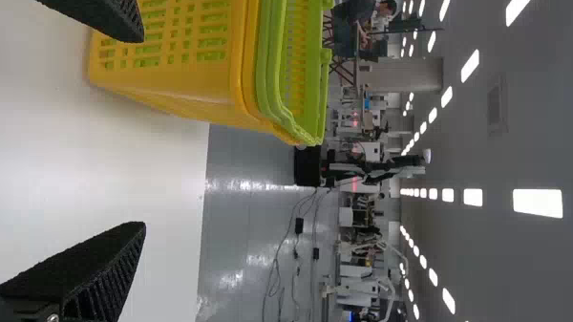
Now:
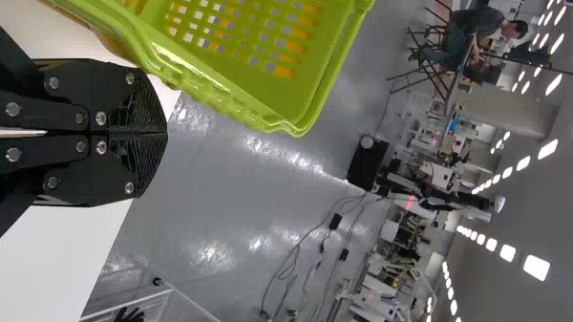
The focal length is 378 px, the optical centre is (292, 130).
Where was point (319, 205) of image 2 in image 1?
[280, 216]
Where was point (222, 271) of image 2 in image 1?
[221, 309]
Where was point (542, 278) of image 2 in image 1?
[481, 204]
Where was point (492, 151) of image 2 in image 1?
[404, 114]
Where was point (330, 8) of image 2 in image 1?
[309, 69]
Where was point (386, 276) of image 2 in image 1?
[357, 259]
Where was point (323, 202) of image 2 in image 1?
[282, 212]
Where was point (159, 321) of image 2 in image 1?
out of view
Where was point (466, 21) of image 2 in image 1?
[346, 12]
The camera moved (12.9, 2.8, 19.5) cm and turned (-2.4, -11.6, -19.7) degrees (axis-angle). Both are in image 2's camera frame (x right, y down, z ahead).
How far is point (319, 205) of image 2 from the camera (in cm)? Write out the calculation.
In image 1: (280, 216)
Lens distortion: small
With the camera's turn undone = (280, 216) rotated by (2.4, 11.6, 19.7) degrees = (330, 204)
Parallax in x = 330 - 319 = 11 px
Pixels from centre = 330 - 292 = 38 px
Depth = (focal length × move right - pixels from centre × move ahead) / parallax = (378 × 12.9 - 38 × 19.5) / 11 = (4876.2 - 741) / 11 = 4135.2 / 11 = 375.9 cm
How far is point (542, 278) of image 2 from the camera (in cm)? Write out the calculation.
In image 1: (481, 204)
Lens distortion: small
With the camera's turn undone = (481, 204) rotated by (2.4, 11.6, 19.7) degrees = (544, 276)
Parallax in x = 544 - 542 = 2 px, too small to triangulate
Depth ≈ 514.7 cm
